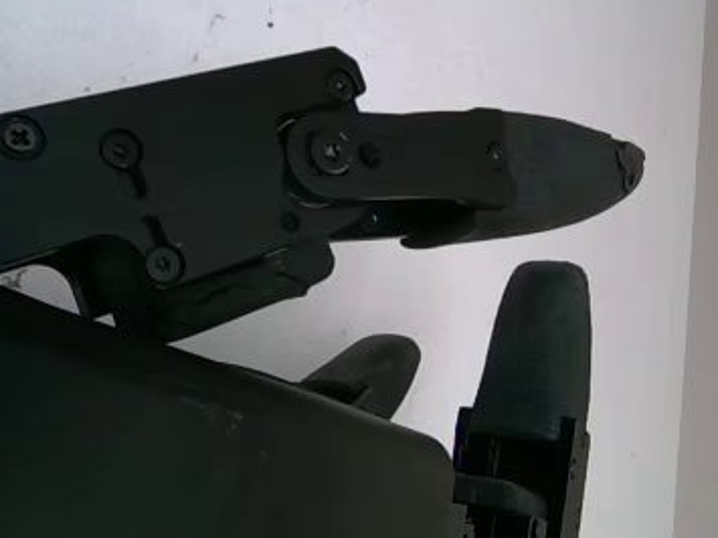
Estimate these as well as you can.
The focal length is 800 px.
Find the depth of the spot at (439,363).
334 mm.
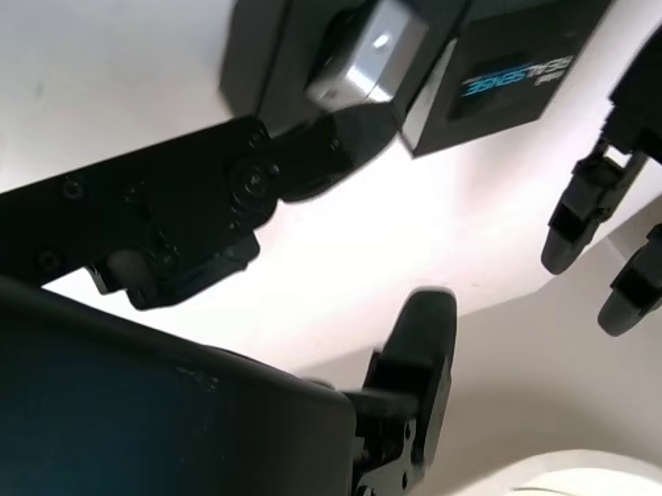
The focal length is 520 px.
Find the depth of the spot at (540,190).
569 mm.
